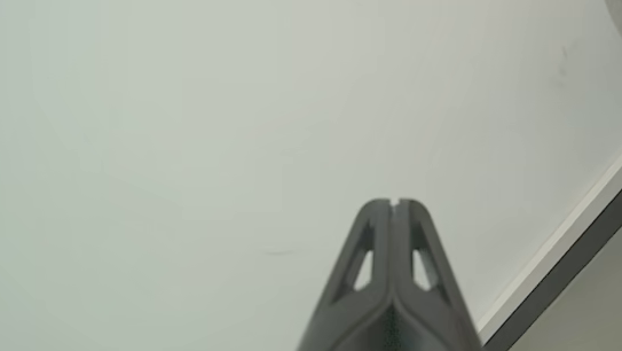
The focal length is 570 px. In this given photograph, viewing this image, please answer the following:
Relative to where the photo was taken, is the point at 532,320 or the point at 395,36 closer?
the point at 395,36

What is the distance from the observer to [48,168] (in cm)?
64.5

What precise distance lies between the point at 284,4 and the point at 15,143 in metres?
0.32

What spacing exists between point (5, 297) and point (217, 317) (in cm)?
25.2

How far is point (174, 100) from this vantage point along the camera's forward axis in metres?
0.60

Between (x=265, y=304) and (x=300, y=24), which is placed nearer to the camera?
(x=300, y=24)

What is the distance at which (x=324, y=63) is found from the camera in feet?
1.88

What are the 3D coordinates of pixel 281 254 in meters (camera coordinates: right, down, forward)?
(-0.036, 0.096, 0.691)

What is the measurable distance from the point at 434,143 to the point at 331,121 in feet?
0.39

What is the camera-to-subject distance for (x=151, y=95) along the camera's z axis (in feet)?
1.97

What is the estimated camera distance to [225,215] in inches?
26.20

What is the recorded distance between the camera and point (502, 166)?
623 millimetres

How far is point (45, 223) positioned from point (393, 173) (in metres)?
0.40

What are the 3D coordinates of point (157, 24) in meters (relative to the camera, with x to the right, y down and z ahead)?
(-0.146, -0.145, 0.566)

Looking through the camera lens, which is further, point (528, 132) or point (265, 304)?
point (265, 304)

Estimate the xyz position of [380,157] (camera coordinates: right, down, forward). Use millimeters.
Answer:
(77, -20, 623)

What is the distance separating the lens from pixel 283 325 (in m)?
0.74

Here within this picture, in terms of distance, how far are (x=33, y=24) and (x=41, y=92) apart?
68 mm

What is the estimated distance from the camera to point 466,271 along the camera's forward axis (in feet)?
2.29

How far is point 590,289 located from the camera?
2.236 ft

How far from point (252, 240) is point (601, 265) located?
0.45 m
